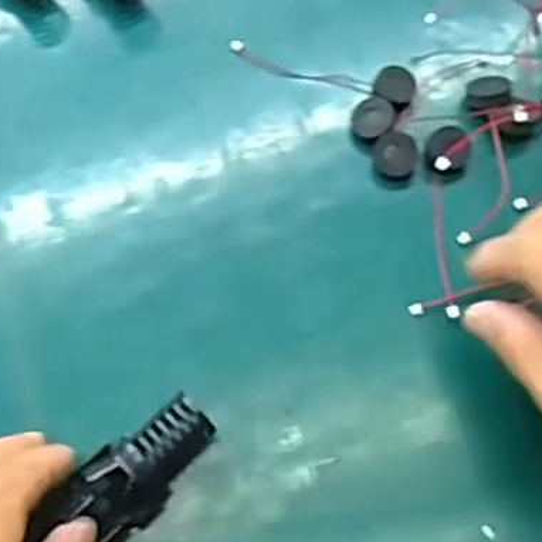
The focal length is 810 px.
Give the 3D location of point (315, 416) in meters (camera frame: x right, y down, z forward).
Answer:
(0.019, 0.063, 0.356)

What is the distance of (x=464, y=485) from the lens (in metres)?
0.346

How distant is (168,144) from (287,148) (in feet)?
0.194

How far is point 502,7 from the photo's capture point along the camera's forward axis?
42.5cm

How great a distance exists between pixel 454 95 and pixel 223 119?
11.6 cm

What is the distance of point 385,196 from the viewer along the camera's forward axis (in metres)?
0.390

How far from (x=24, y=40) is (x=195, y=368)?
8.00 inches

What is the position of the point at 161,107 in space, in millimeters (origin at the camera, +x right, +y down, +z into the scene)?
(-56, -83, 406)

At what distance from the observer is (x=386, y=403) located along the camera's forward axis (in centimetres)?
35.6

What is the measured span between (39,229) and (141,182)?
5.4 cm

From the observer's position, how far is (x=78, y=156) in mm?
394

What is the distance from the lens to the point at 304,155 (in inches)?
15.66

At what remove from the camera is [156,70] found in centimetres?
41.5

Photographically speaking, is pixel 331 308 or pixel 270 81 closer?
pixel 331 308

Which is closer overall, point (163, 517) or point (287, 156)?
point (163, 517)

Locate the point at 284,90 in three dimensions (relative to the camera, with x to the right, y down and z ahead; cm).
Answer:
(0.7, -9.2, 41.3)

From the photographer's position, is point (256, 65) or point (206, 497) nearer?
point (206, 497)

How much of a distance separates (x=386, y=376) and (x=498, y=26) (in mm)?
194

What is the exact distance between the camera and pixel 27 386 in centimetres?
35.9

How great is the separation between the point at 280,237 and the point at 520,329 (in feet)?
0.386

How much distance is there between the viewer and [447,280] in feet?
1.229
